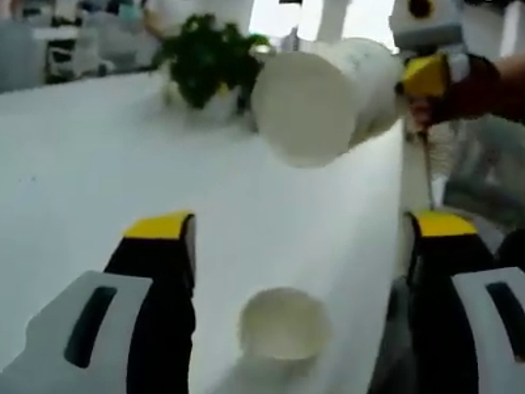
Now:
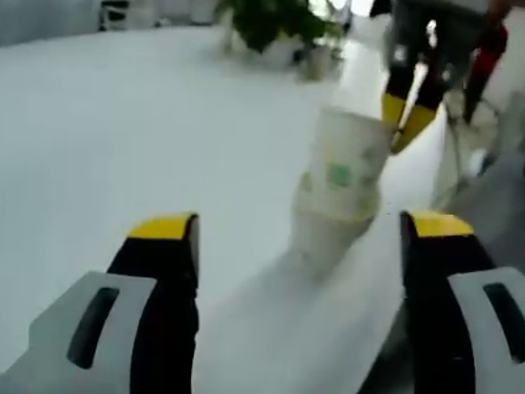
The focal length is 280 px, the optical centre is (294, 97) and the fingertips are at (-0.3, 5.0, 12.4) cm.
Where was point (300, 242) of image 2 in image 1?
[261, 351]
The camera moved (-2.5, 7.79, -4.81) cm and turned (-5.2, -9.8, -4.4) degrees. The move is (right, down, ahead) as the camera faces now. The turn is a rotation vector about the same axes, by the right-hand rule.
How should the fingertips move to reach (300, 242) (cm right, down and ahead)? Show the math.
In image 1: (261, 351)
Lens distortion: too large to triangulate
Depth ≈ 22.8 cm
Right of the camera ≈ 0.6 cm
Down from the camera ≈ 13.1 cm
From the fingertips = (right, down, depth) − fingertips = (0.6, 13.1, 22.8) − (-0.3, 5.0, 12.4) = (0.9, 8.1, 10.4) cm
Between the fingers? no
